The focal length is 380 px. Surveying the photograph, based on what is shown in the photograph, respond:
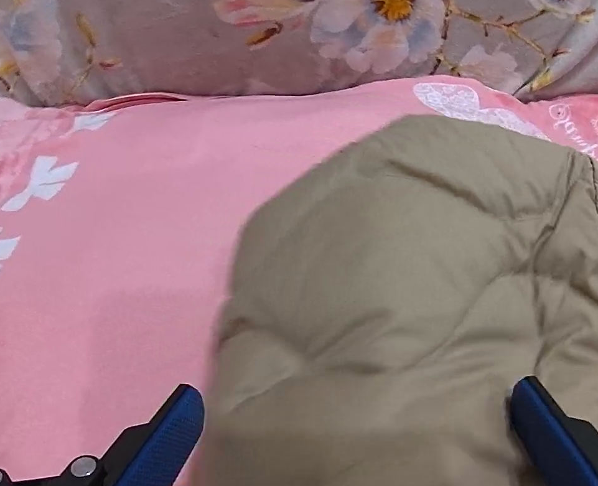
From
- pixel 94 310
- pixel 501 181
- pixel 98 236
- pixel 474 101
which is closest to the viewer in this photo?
pixel 501 181

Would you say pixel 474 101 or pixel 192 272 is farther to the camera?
pixel 474 101

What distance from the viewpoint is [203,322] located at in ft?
0.818

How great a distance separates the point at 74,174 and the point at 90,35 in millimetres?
248

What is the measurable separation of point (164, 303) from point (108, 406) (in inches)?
3.49

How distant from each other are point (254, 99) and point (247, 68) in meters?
0.054

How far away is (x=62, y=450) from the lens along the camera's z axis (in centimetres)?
16.8

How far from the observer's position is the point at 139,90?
57.6cm

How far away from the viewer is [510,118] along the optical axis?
0.511m

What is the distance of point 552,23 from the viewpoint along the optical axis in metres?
0.477

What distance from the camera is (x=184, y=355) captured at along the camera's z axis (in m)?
0.228

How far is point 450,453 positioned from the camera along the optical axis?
82 millimetres

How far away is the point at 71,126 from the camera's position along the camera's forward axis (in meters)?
0.523

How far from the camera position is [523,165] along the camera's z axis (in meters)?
0.151

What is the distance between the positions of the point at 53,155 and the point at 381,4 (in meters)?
0.520

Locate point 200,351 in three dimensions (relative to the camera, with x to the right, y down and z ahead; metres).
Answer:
(-0.064, 0.067, 0.230)

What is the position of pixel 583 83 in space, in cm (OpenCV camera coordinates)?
(52.5, -32.4, 53.3)

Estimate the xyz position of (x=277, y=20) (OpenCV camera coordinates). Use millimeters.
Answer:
(-41, -320, 485)

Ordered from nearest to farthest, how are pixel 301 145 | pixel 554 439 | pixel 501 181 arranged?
pixel 554 439 < pixel 501 181 < pixel 301 145

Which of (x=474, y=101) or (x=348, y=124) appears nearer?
(x=348, y=124)

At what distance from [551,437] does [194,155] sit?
435mm

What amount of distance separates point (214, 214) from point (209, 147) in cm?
13.3
